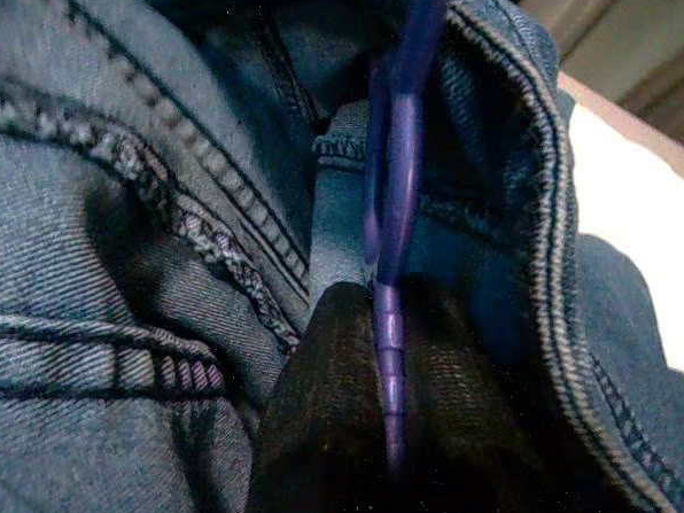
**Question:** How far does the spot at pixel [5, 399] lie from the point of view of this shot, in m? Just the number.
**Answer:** 0.060

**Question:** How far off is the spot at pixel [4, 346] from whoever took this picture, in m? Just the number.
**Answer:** 0.061

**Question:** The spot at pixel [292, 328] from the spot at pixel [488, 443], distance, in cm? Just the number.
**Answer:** 7.1

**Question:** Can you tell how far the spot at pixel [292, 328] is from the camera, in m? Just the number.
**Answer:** 0.120

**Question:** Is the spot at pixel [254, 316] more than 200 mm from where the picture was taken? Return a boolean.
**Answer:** False

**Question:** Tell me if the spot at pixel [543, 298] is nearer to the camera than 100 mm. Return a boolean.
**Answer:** True

